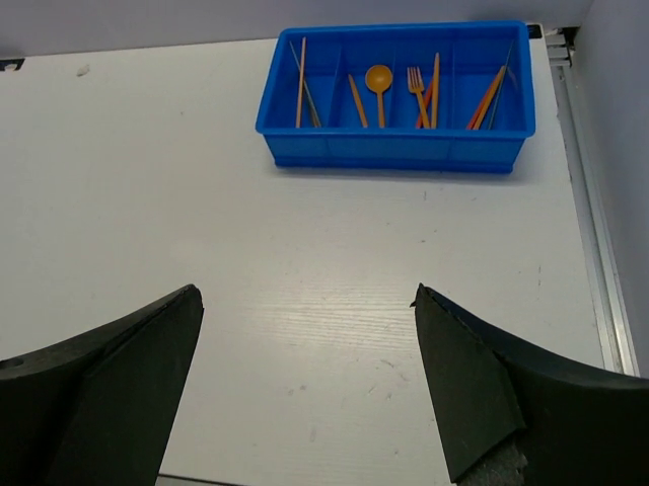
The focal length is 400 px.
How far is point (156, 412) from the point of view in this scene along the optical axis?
10.9 centimetres

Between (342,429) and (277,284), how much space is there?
0.195m

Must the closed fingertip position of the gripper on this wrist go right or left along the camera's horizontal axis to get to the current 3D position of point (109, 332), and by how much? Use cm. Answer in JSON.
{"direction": "left", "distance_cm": 4.6}

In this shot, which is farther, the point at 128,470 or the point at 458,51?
the point at 458,51

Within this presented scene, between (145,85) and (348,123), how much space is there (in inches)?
15.48

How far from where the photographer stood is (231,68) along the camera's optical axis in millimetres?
701

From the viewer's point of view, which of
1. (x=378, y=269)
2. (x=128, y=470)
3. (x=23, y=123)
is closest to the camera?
(x=128, y=470)

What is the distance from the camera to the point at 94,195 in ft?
2.077

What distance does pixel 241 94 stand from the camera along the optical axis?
2.205 ft

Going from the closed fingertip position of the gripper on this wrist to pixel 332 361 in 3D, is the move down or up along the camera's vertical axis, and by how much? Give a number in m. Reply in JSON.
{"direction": "down", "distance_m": 0.118}

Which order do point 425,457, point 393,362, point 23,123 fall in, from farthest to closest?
point 23,123 > point 393,362 > point 425,457

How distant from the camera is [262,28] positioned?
70.5 centimetres

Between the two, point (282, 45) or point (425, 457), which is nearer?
point (425, 457)

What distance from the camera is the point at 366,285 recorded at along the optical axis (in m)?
0.505

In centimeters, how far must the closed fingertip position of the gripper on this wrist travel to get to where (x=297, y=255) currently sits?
38.9

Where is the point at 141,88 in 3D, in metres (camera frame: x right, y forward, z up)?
(-0.334, 0.717, 0.293)

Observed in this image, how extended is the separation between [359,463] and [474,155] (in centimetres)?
39.5

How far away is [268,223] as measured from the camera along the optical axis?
0.564m

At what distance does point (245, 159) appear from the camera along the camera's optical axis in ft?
2.019

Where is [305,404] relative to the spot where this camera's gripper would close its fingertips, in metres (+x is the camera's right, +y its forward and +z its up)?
(-0.016, 0.310, -0.164)

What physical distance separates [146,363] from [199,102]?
66.5 cm

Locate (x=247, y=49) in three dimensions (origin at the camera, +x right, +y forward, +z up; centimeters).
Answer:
(-13.9, 71.5, 36.3)

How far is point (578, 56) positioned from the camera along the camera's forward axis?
0.629 m

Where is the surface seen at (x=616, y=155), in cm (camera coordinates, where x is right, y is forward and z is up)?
(38.3, 51.6, 12.3)

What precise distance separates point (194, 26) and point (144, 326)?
0.770m

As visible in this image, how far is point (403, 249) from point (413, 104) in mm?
240

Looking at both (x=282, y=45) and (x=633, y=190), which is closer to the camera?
(x=633, y=190)
